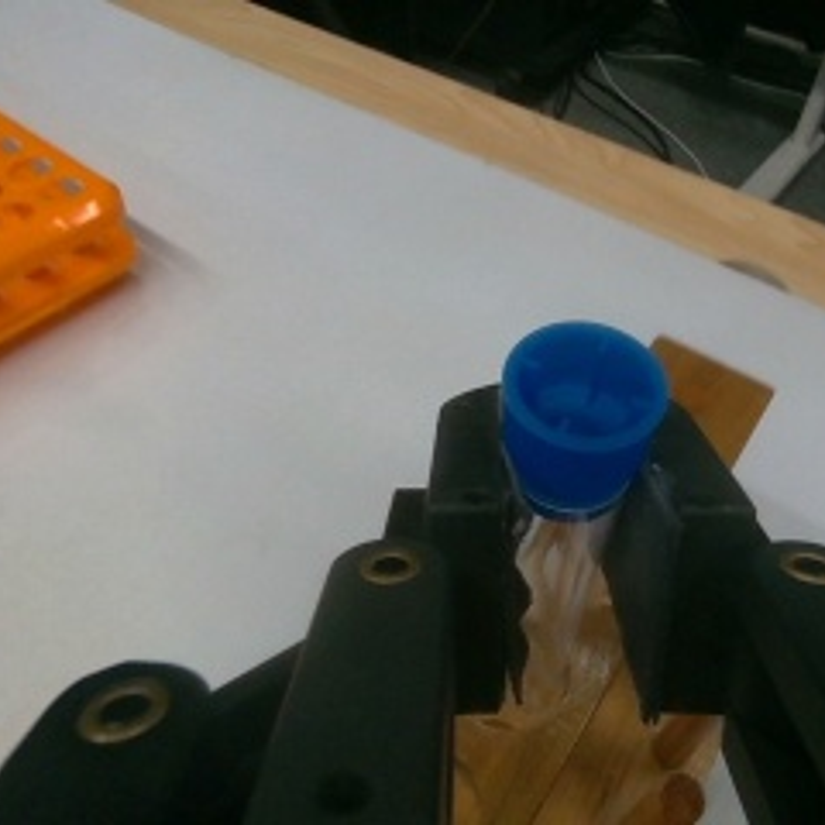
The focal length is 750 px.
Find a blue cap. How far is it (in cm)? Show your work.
Pixel: (582, 386)
Edge pixels: (584, 324), (584, 513)
Apparent size = 513 − 324 = 189 px
True size ≈ 2.2 cm
Depth = focal length × true size / apparent size = 750 × 2.2 / 189 = 8.7 cm
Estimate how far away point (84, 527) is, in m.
0.257
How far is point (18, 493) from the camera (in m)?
0.264
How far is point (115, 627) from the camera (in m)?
0.234
